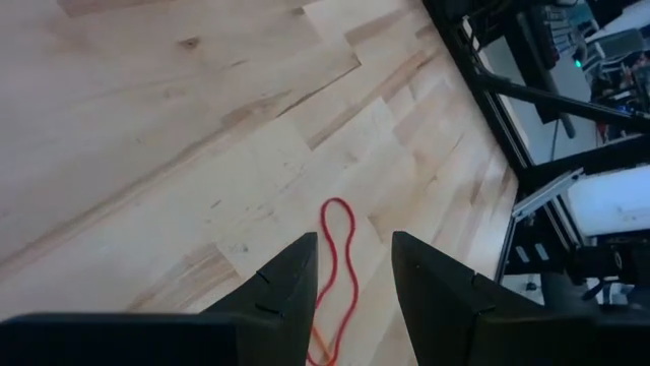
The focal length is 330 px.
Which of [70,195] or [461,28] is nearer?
[70,195]

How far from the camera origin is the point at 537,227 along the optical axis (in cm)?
69.5

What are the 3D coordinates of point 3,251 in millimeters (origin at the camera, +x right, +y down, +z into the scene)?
(-160, 32, 160)

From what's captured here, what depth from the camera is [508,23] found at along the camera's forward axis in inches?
33.37

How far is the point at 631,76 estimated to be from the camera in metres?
3.996

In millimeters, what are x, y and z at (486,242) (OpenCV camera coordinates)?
(244, 86, 502)

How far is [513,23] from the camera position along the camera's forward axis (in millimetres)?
837

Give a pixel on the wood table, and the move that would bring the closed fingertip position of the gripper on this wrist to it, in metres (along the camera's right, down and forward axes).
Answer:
(152,153), offset (-0.127, -0.041, 0.109)

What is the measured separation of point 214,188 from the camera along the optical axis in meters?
0.240

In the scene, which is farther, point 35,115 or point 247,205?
point 247,205

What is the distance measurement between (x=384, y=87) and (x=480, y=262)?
283 mm

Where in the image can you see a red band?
(340, 229)

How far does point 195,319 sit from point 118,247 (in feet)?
0.631

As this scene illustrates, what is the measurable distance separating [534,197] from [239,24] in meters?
0.583

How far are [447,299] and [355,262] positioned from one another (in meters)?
0.247

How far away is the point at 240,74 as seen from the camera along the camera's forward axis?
0.282m

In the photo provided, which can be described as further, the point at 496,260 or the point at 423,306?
the point at 496,260

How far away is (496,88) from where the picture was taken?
602 mm

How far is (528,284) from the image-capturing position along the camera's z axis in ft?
8.292
